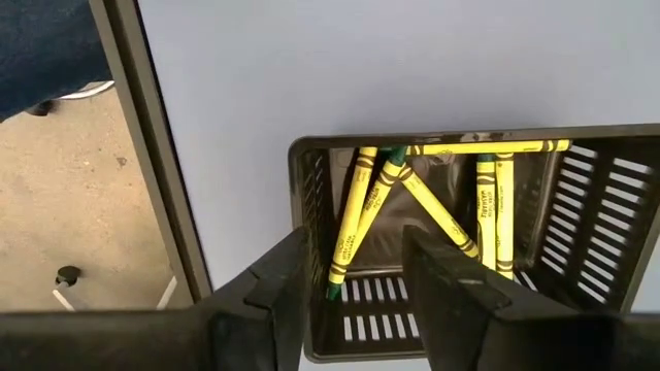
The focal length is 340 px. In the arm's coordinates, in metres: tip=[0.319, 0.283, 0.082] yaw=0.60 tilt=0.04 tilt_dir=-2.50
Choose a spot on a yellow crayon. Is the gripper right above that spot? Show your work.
Yellow crayon: pixel (408, 176)
Spot straight below the gripper: (356, 175)
Error right in the image ≈ 0.027 m
Error up in the image ≈ -0.001 m
Image right, in the arm's axes = (cos(yaw), sin(yaw)) = (cos(0.60), sin(0.60)) = (0.825, 0.565)
Image up, in the arm's axes = (-sin(yaw), cos(yaw)) = (-0.565, 0.825)
Move = error right × image right + error up × image up = 0.027 × (0.825, 0.565) + (-0.001) × (-0.565, 0.825) = (0.023, 0.014) m
Goal = tip + move = (0.319, 0.283) + (0.023, 0.014) = (0.342, 0.297) m
Distance to move = √(0.023² + 0.014²) = 0.027 m
Lined up (within 0.02 m)? 0.027 ≥ 0.02, so no
